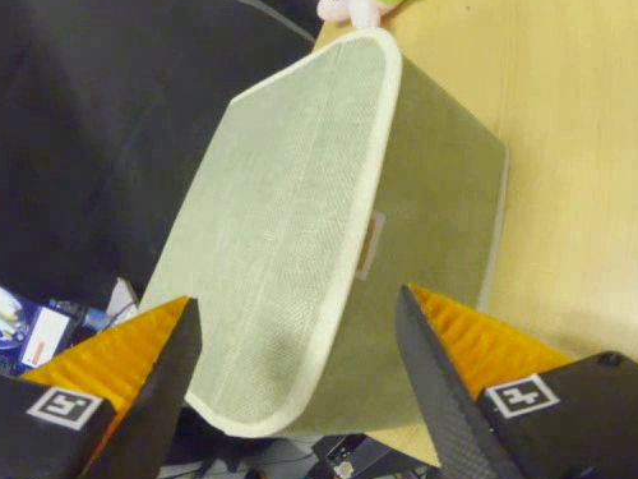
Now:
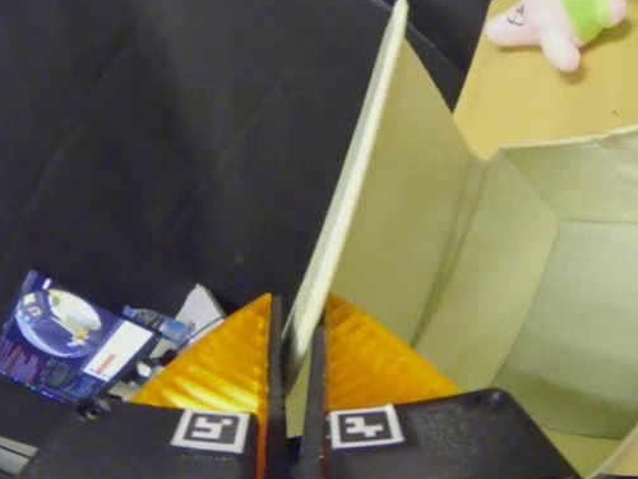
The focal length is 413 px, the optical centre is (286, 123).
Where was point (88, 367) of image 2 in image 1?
[25, 358]
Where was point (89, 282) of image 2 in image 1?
[18, 279]
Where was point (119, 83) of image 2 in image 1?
[21, 95]
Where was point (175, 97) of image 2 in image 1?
[68, 104]
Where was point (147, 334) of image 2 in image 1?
[66, 321]
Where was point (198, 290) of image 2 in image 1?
[120, 283]
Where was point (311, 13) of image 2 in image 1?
[182, 16]
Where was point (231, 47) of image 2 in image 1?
[112, 55]
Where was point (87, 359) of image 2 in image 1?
[22, 350]
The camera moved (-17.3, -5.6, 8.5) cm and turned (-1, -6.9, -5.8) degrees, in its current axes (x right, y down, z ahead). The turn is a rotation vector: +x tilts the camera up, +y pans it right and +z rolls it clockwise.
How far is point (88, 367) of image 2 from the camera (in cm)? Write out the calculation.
In image 1: (25, 358)
Lens distortion: too large to triangulate
Depth ≈ 77.2 cm
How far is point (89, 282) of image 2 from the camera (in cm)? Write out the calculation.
In image 1: (18, 279)
Lens distortion: too large to triangulate
Depth ≈ 91.3 cm
